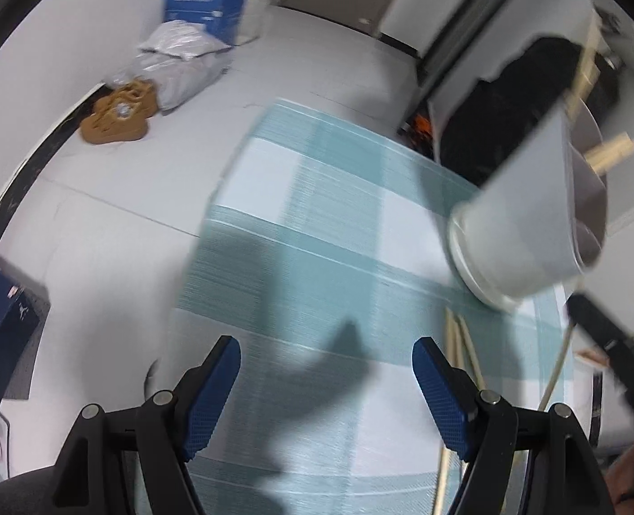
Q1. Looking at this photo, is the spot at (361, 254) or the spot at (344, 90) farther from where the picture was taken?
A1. The spot at (344, 90)

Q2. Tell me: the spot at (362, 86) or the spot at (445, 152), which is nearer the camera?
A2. The spot at (445, 152)

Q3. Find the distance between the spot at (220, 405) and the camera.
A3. 8.5 centimeters

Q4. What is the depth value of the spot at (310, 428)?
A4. 13.0 centimeters

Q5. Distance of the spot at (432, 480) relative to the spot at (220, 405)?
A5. 15.7 centimeters

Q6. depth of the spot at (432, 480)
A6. 13.1 centimeters

